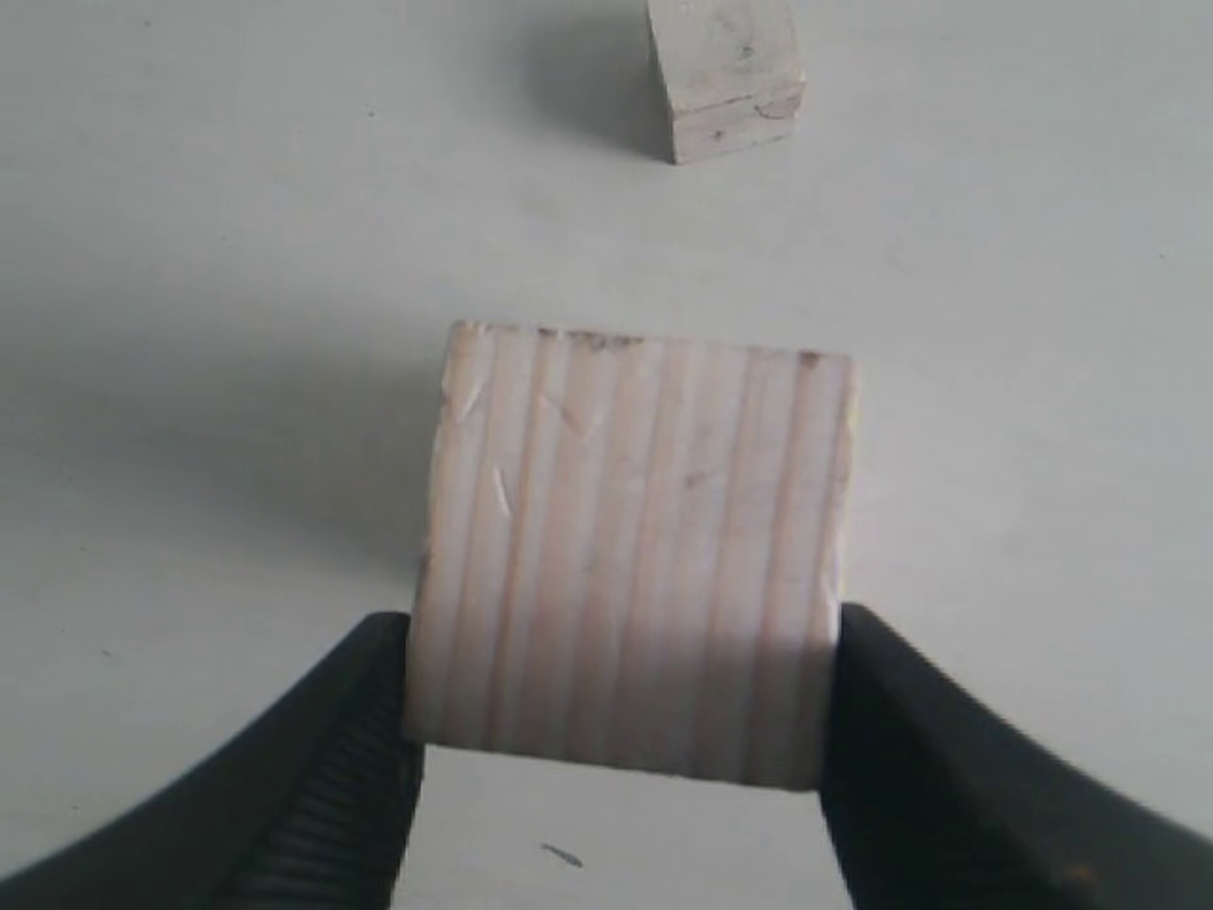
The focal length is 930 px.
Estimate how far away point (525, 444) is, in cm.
10.5
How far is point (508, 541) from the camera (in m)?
0.104
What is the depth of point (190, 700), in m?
0.307
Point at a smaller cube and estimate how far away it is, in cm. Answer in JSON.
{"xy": [635, 571], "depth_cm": 10.2}
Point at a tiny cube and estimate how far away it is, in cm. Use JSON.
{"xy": [724, 78], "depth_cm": 26.6}
